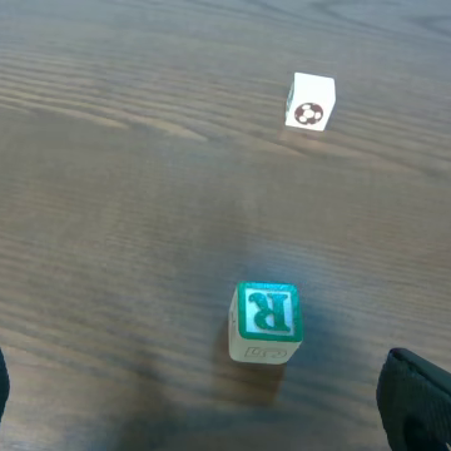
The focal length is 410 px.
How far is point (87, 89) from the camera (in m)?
0.335
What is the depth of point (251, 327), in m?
0.188
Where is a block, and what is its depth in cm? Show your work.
Pixel: (266, 327)
Endpoints: (265, 283), (265, 362)
Apparent size = 362 - 283 = 79 px
True size ~ 3.9 cm
Depth = focal length * true size / apparent size = 410 * 3.9 / 79 = 20.2 cm
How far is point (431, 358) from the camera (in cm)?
21.4
